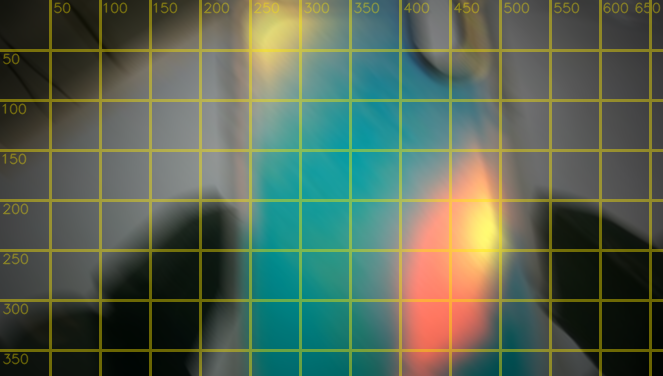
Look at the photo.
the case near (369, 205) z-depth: 8.7 centimeters.
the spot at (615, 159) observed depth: 18.5 centimeters.
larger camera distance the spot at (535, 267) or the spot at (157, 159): The spot at (157, 159).
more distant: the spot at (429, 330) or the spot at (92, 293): The spot at (92, 293).
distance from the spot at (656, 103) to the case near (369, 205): 19.7 centimeters.
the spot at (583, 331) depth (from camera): 7.6 centimeters.
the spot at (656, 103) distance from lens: 19.8 centimeters.
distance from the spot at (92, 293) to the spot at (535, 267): 21.9 centimeters.
